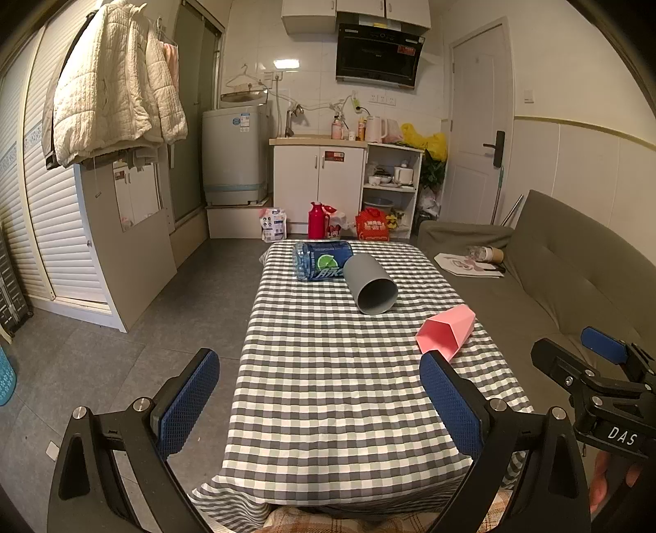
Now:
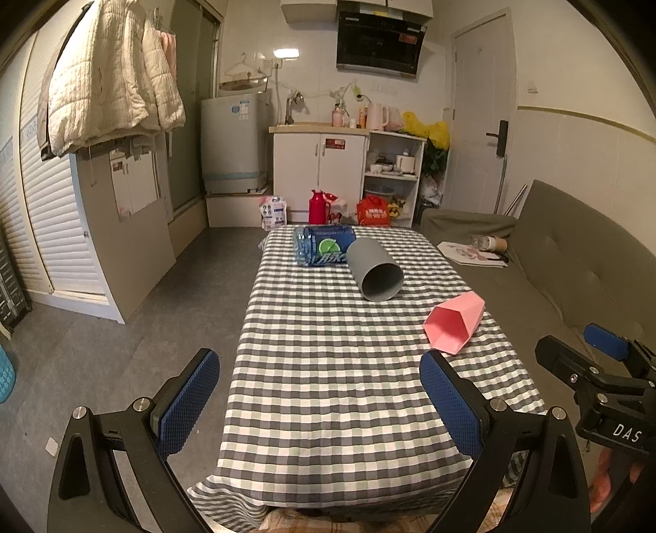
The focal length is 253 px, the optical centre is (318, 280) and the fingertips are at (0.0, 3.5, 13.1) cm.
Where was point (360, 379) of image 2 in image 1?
[355, 388]
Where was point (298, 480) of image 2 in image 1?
[297, 480]
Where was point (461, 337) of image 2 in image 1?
[451, 348]
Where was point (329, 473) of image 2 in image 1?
[325, 473]
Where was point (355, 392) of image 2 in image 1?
[350, 400]
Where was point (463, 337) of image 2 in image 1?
[452, 348]
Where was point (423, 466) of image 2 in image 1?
[413, 468]
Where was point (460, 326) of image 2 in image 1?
[450, 338]
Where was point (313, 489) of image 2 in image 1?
[311, 488]
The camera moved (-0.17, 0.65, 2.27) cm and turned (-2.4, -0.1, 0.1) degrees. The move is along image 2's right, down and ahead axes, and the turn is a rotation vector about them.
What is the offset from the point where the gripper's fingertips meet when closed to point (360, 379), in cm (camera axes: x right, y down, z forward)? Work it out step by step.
Match in image 1: (355, 388)
Lens distortion: small
With the camera's turn undone = (355, 388) rotated by (2.4, 0.1, -0.1) degrees = (355, 376)
Disparity in x = 355 − 360 = -5 px, too small to triangulate
Depth ≈ 27.0 cm
Right of the camera ≈ 4.8 cm
Down from the camera ≈ 11.3 cm
Offset = (right, down, depth) − fingertips = (4.8, 11.3, 27.0) − (0.0, 3.5, 13.1) = (4.8, 7.8, 13.9) cm
Between the fingers? no
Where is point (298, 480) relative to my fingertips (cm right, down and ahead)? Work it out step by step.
Match in image 1: (297, 480)
Lens distortion: too large to triangulate
Depth ≈ 17.0 cm
Right of the camera ≈ -1.8 cm
Down from the camera ≈ 17.6 cm
Offset = (right, down, depth) − fingertips = (-1.8, 17.6, 17.0) − (0.0, 3.5, 13.1) = (-1.8, 14.1, 3.9) cm
Between the fingers? no
